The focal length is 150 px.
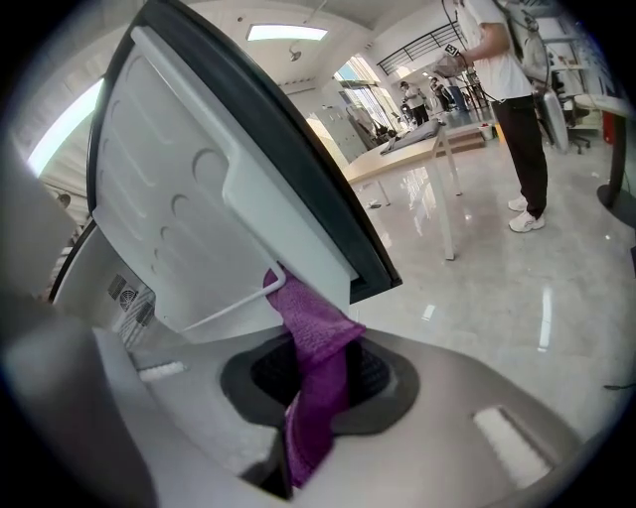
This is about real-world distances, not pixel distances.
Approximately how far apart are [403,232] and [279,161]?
162.8 cm

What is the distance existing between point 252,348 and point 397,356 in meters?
0.073

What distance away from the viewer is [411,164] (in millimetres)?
606

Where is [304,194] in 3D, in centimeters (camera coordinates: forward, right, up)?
(9.4, -1.2, 3.8)

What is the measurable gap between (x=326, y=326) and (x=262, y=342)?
3.7 centimetres

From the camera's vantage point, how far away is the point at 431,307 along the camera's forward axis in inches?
32.11

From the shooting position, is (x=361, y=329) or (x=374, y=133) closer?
(x=361, y=329)

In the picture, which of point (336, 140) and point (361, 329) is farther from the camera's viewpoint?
point (336, 140)

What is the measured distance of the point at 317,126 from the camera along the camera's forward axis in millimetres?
2372

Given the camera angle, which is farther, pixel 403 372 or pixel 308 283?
pixel 308 283

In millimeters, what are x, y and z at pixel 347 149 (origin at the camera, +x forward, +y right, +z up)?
(2688, 485, 2115)

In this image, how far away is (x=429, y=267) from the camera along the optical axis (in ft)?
3.332

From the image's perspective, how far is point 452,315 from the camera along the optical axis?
0.696 m

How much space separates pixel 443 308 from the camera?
75.9cm

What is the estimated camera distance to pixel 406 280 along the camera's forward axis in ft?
3.516

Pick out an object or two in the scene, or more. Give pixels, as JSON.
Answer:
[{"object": "white shelf rail", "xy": [214, 316]}]

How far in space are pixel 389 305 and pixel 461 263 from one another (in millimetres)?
615

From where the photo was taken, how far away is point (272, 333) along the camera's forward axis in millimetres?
81
